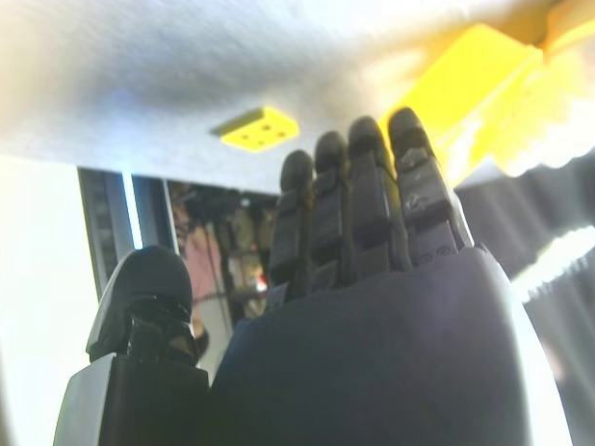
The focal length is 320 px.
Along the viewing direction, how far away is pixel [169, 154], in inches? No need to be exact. 10 in
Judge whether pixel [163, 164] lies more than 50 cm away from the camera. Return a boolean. false
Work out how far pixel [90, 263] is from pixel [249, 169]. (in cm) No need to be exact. 25 cm
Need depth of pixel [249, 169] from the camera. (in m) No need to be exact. 0.32 m
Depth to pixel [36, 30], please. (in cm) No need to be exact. 12 cm
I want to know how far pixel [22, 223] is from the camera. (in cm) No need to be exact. 38 cm
